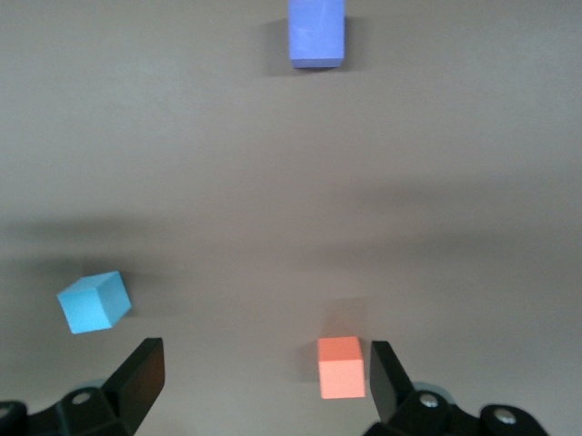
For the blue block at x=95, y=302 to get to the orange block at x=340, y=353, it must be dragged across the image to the right.
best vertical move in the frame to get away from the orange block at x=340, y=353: up
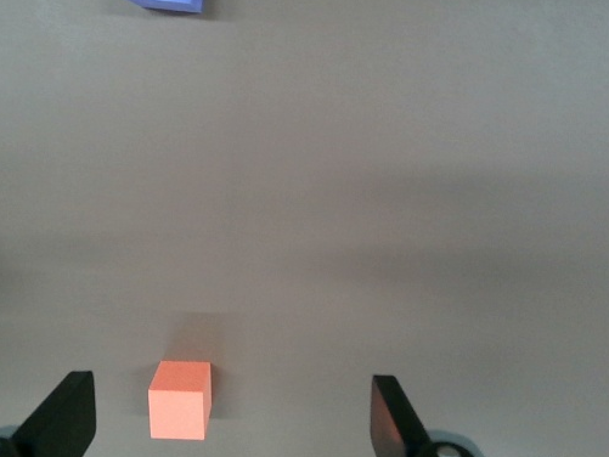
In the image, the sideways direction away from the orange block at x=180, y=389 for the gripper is right.
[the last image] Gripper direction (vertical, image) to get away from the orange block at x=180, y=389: up.
